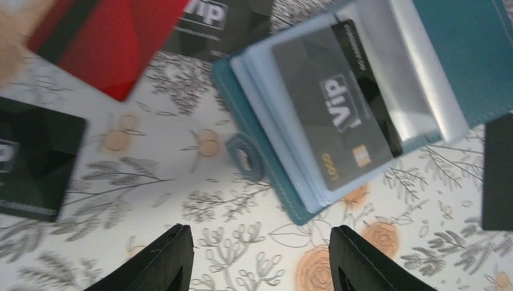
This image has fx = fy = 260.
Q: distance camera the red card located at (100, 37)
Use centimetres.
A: 13.5 cm.
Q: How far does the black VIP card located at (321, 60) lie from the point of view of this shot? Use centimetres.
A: 14.5 cm.
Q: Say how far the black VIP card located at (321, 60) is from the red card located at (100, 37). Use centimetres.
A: 11.8 cm.
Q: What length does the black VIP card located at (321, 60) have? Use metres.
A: 0.084 m.
